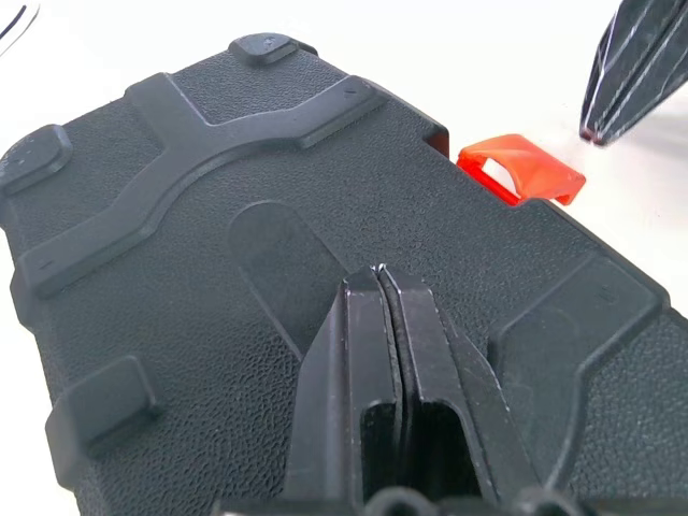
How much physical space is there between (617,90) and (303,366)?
0.406 ft

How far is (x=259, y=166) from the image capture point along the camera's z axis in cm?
13.3

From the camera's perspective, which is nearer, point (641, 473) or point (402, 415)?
point (402, 415)

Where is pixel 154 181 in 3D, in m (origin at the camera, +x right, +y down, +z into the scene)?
(-0.059, -0.025, 0.133)

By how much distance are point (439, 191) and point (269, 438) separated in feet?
0.256

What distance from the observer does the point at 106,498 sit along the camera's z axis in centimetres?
8.5

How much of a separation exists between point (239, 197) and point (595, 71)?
116 millimetres

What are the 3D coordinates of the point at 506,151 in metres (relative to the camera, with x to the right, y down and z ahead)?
(0.050, -0.034, 0.131)

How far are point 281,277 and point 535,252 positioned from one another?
0.065m

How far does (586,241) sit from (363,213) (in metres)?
0.057

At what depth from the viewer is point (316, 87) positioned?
0.485ft

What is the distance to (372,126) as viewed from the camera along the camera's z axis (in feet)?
0.446

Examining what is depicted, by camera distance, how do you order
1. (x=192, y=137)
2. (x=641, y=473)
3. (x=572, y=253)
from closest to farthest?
(x=641, y=473)
(x=572, y=253)
(x=192, y=137)

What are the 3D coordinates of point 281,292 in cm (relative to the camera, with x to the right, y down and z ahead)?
(-1.6, 0.8, 10.8)

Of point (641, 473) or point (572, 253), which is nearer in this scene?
point (641, 473)

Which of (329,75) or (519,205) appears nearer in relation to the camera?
(519,205)

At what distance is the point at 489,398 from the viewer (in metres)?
0.061

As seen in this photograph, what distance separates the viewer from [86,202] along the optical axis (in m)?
0.134

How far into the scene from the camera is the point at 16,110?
0.245 m

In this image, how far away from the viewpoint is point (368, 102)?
13.8 centimetres

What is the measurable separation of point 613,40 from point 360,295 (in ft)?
0.381

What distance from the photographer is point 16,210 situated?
0.138 metres

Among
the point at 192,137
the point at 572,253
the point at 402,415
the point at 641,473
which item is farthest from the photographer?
the point at 192,137
